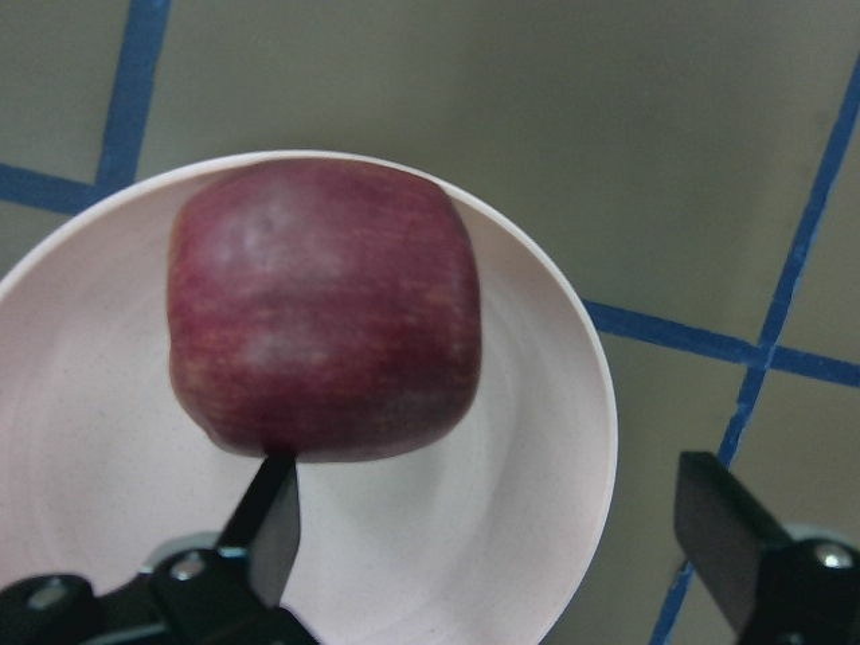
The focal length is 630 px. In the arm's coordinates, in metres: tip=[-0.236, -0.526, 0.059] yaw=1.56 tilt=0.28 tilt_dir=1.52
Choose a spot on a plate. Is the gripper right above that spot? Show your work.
Plate: at (458, 540)
Where the gripper would land: (426, 393)
Offset right in the picture ≈ 0.010 m
Offset up in the picture ≈ -0.056 m
Picture right, in the arm's axes = (cos(yaw), sin(yaw)) = (cos(1.56), sin(1.56)) = (0.011, 1.000)
Picture up, in the arm's axes = (-sin(yaw), cos(yaw)) = (-1.000, 0.011)
Move = offset right × picture right + offset up × picture up = 0.010 × (0.011, 1.000) + (-0.056) × (-1.000, 0.011) = (0.056, 0.009) m
Target = tip + move = (-0.236, -0.526) + (0.056, 0.009) = (-0.180, -0.517) m
Length of the move = √(0.056² + 0.009²) = 0.057 m
Lined up (within 0.02 m)? 0.057 ≥ 0.02, so no
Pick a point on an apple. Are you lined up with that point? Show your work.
Apple: at (324, 296)
Where the gripper would land: (426, 393)
Offset right in the picture ≈ -0.039 m
Offset up in the picture ≈ 0.049 m
Picture right, in the arm's axes = (cos(yaw), sin(yaw)) = (cos(1.56), sin(1.56)) = (0.011, 1.000)
Picture up, in the arm's axes = (-sin(yaw), cos(yaw)) = (-1.000, 0.011)
Move = offset right × picture right + offset up × picture up = -0.039 × (0.011, 1.000) + 0.049 × (-1.000, 0.011) = (-0.049, -0.038) m
Target = tip + move = (-0.236, -0.526) + (-0.049, -0.038) = (-0.285, -0.564) m
Length of the move = √((-0.049)² + (-0.038)²) = 0.062 m
Lined up (within 0.02 m)? 0.062 ≥ 0.02, so no
